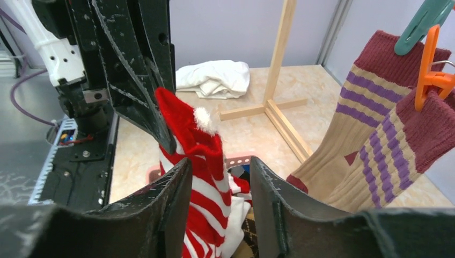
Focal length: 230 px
- Is the tool tip left of the maroon sock cuff seen at [428, 129]?
- Yes.
- What is the separation between the fingertips and the red-and-white striped sock seen at [220, 190]?
- 1 inch.
